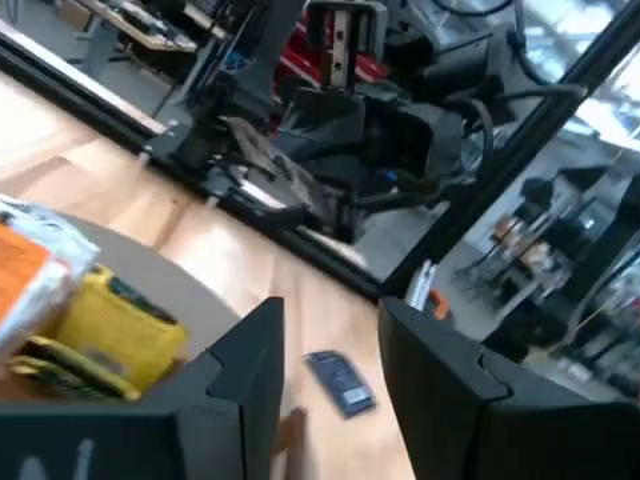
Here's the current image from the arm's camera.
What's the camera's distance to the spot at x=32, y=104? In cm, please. 50.1 cm
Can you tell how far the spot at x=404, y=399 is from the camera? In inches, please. 3.5 in
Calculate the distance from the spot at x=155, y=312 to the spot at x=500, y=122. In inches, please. 11.6 in
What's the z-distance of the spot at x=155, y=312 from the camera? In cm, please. 23.0 cm
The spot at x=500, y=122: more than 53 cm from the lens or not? no
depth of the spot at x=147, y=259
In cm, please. 40.3 cm
